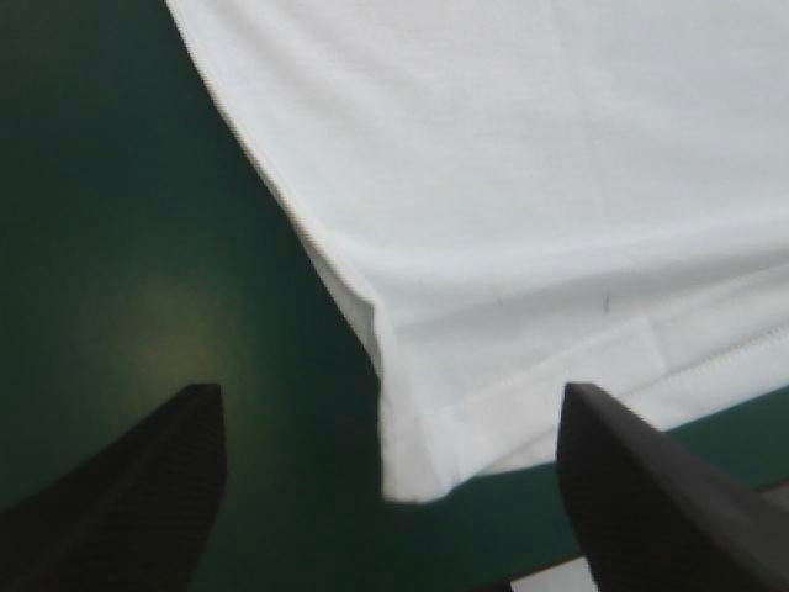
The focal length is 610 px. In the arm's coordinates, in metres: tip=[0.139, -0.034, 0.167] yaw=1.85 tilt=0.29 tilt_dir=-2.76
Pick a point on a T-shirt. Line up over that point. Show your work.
T-shirt: pixel (533, 196)
Where the gripper would land: (401, 341)
Gap right in the image ≈ 0.047 m
Gap up in the image ≈ 0.048 m
Image right, in the arm's axes = (cos(yaw), sin(yaw)) = (cos(1.85), sin(1.85)) = (-0.276, 0.961)
Image up, in the arm's axes = (-sin(yaw), cos(yaw)) = (-0.961, -0.276)
Move = gap right * image right + gap up * image up = 0.047 * (-0.276, 0.961) + 0.048 * (-0.961, -0.276) = (-0.059, 0.032) m
New position = tip + move = (0.139, -0.034) + (-0.059, 0.032) = (0.080, -0.002) m
Length of the move = sqrt((-0.059)^2 + 0.032^2) = 0.067 m
Lined up before the move (within 0.02 m)? 0.067 >= 0.02, so no
